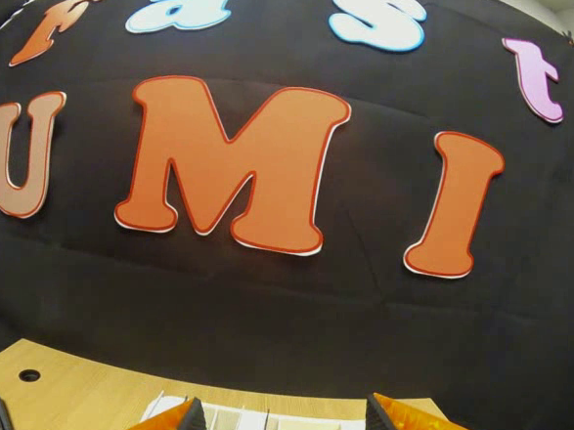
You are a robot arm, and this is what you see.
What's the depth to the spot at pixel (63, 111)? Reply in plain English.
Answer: The camera is 18.7 inches from the spot at pixel (63, 111).
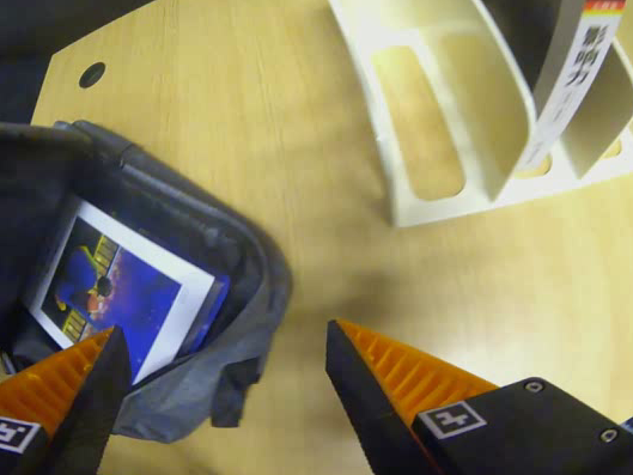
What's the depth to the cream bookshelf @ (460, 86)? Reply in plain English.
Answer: The camera is 11.9 inches from the cream bookshelf @ (460, 86).
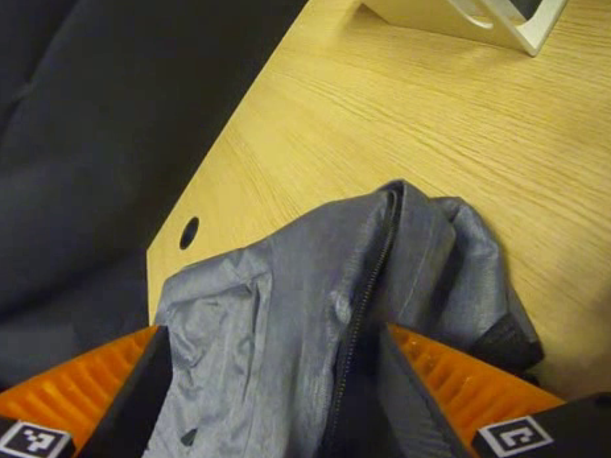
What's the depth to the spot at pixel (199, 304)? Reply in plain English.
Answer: The camera is 15.8 inches from the spot at pixel (199, 304).
